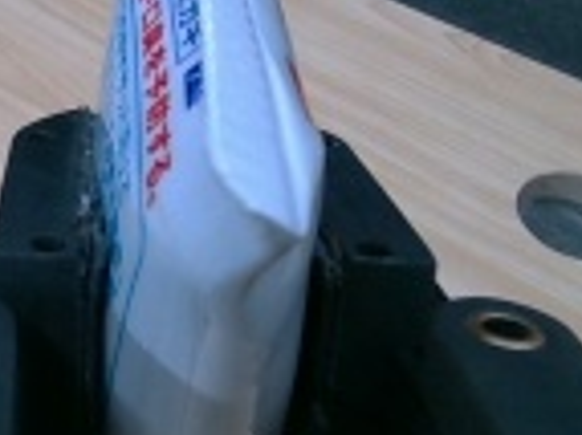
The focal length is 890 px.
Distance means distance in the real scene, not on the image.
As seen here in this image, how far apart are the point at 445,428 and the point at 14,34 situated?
429 millimetres

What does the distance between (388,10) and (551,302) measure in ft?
0.627

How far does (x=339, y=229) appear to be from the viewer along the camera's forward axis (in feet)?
0.273

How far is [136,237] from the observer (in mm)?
77

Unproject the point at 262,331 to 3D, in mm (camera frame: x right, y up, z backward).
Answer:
(-3, -9, -75)

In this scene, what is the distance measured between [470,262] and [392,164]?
0.059 m

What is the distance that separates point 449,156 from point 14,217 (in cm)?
36.2

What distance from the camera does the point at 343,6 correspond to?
0.496 meters

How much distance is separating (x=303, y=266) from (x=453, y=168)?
358 millimetres

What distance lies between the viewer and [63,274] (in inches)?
3.00

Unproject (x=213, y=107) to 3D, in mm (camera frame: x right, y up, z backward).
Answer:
(-7, 9, -74)

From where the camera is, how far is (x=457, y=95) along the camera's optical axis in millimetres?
457

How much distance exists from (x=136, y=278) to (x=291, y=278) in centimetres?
1.3

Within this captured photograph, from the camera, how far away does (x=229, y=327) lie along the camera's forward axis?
73 millimetres

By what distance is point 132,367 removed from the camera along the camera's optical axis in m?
0.078

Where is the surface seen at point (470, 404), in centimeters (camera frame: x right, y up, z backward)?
(1.3, -1.4, -7.1)

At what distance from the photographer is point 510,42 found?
1483mm

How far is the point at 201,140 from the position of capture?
73 millimetres
